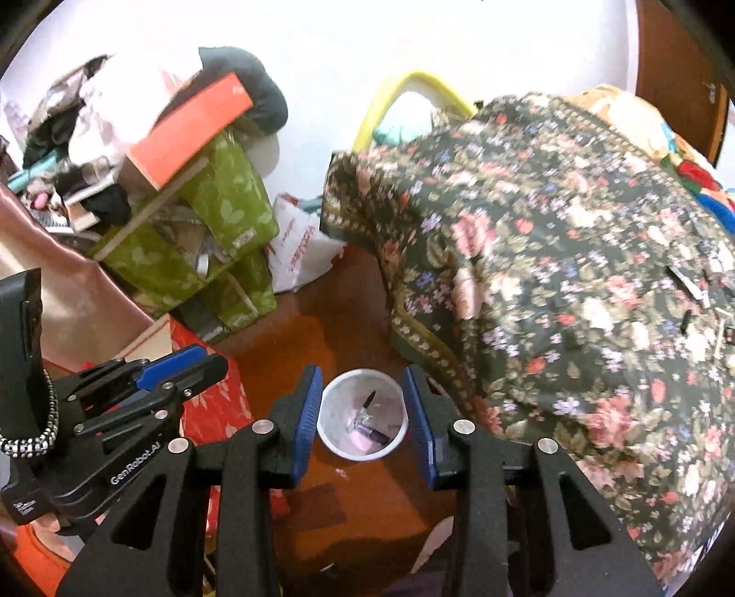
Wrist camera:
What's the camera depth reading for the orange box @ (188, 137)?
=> 14.2 in
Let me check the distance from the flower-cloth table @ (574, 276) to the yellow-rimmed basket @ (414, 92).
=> 40.0 in
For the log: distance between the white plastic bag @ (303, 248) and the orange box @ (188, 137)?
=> 21.8 in
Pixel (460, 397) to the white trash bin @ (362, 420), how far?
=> 13.7 in
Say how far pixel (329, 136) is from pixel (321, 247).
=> 17.6 in
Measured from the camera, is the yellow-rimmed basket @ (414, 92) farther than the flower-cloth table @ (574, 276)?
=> yes
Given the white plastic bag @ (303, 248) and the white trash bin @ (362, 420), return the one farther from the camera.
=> the white plastic bag
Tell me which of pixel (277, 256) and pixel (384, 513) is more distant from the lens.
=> pixel (277, 256)
